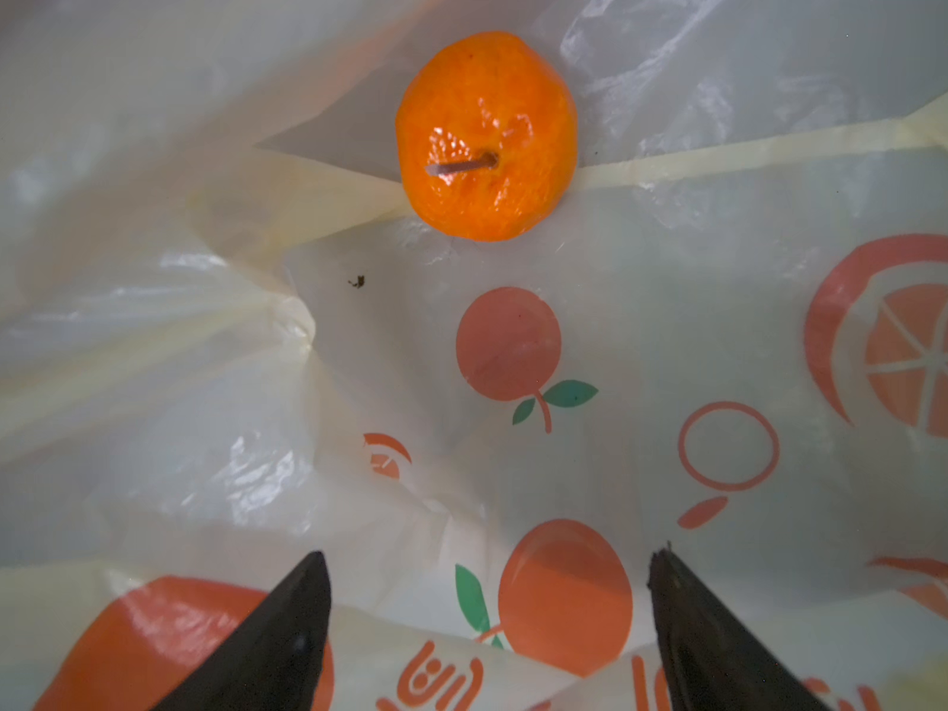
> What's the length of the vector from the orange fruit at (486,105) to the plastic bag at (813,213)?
About 11.6 cm apart.
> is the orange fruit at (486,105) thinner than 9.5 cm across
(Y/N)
Y.
